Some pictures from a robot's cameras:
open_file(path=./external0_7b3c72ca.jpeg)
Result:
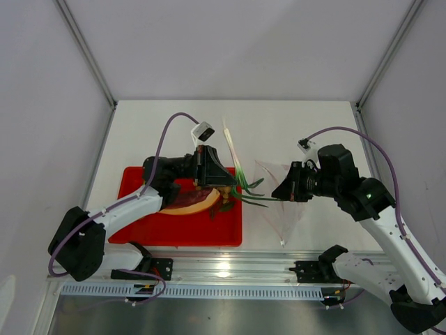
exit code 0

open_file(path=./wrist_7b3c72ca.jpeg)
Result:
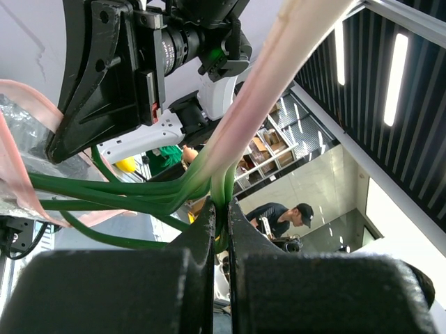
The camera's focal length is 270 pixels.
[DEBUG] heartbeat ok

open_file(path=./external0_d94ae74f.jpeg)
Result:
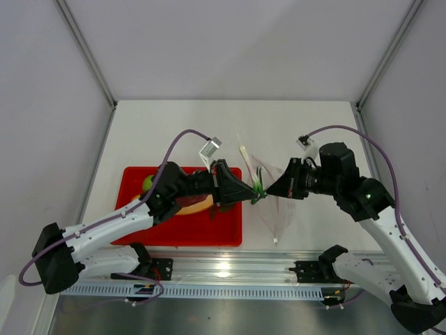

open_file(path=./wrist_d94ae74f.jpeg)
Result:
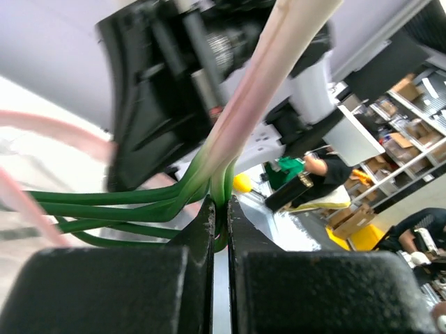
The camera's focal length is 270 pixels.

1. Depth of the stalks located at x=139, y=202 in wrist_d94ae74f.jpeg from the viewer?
15.7 cm
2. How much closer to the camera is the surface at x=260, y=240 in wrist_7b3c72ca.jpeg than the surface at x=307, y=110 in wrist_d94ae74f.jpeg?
35.7 cm
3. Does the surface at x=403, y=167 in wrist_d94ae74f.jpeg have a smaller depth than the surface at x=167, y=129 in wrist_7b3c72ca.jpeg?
no
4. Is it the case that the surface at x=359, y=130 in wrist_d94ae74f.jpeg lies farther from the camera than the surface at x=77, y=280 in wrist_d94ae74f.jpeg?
yes
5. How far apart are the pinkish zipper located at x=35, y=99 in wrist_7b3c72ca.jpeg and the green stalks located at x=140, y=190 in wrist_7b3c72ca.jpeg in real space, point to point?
9.6 cm
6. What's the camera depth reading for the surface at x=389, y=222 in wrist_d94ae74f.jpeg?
446.1 cm
